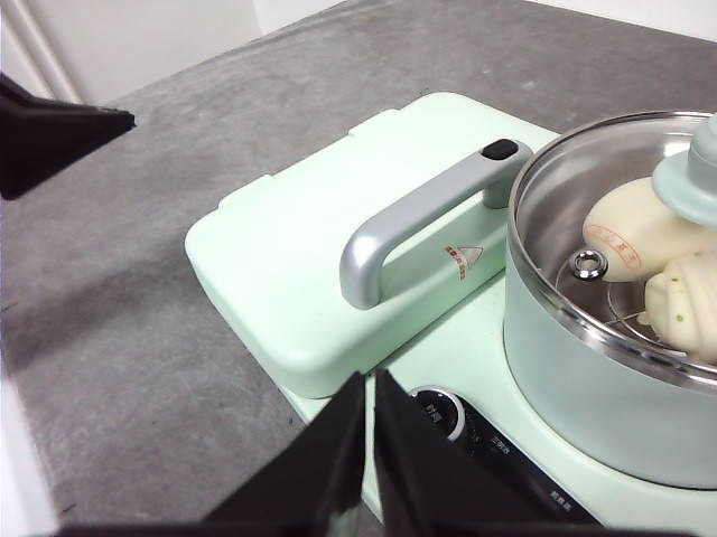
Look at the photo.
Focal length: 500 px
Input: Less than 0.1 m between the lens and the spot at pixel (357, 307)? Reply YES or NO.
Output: NO
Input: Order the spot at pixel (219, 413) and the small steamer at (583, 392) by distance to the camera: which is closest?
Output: the small steamer at (583, 392)
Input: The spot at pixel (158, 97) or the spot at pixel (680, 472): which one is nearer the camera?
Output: the spot at pixel (680, 472)
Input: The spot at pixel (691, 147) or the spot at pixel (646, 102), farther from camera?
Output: the spot at pixel (646, 102)
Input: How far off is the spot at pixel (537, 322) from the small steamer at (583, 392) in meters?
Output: roughly 0.033 m
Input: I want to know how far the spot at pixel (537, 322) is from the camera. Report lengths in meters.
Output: roughly 0.215 m
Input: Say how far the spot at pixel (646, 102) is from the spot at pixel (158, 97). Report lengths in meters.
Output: roughly 0.607 m
